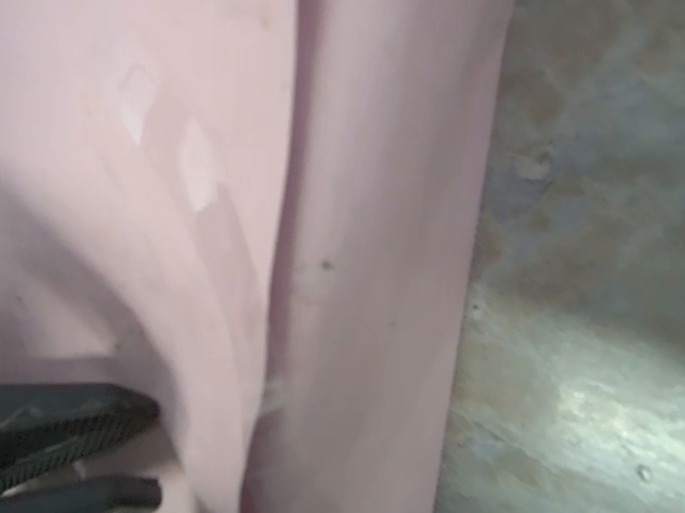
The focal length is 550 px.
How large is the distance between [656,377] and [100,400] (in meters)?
0.11

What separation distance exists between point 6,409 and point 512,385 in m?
0.11

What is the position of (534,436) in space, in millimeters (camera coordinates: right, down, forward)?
(44, 40, 138)

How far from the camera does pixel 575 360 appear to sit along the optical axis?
0.420ft

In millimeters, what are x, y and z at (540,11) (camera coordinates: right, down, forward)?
(38, -45, 114)

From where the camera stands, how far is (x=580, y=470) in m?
0.13

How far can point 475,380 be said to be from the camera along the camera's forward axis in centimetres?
14.3

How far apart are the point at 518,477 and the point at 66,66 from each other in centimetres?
13.2

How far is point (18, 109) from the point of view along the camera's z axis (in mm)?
91

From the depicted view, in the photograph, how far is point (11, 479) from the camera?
0.12m

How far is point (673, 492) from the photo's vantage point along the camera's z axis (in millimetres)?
123

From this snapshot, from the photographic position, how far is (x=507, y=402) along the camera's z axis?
0.14m

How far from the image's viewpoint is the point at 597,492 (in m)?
0.13

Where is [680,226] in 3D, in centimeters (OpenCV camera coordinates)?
(6.1, -0.5, 11.1)

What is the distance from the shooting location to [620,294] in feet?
0.39
